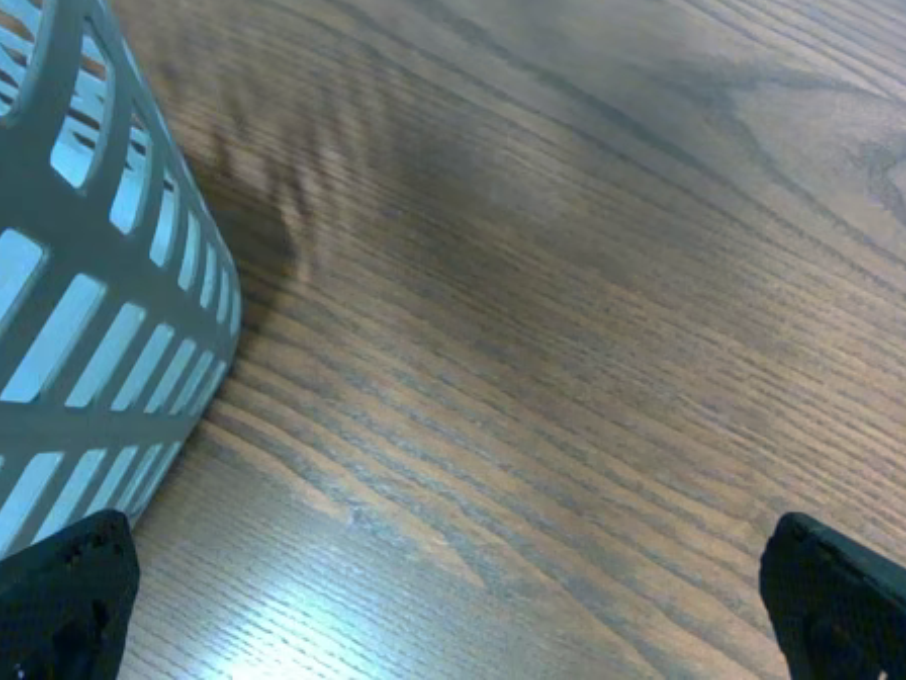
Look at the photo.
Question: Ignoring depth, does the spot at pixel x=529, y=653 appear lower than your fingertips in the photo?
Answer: yes

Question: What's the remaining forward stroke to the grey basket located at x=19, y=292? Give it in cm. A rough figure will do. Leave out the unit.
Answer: 2

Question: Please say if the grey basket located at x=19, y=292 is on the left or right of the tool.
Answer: left

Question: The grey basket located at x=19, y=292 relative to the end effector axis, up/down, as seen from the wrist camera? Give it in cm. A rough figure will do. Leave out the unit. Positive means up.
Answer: 3

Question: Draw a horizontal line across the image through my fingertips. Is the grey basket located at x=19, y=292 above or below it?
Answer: above

